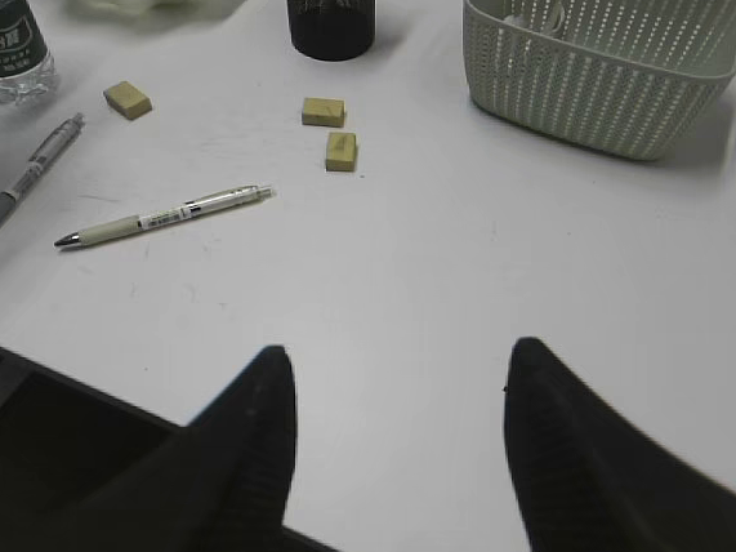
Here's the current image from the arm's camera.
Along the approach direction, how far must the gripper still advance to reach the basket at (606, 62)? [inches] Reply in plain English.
The forward offset of the basket at (606, 62) from the gripper's fingertips along the tool axis is 13.7 inches.
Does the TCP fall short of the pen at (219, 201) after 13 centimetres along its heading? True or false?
true
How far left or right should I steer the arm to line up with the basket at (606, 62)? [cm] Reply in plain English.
Relative to the jaws, the side-to-side position of the basket at (606, 62) is 14.5 centimetres right.
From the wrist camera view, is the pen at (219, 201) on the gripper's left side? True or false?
true
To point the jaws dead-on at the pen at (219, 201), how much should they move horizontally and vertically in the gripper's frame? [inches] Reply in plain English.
The alignment correction needed for the pen at (219, 201) in the end effector's frame is 4.8 inches left and 2.9 inches down.
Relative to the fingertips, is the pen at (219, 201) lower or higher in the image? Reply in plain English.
In the image, the pen at (219, 201) appears higher than the fingertips.
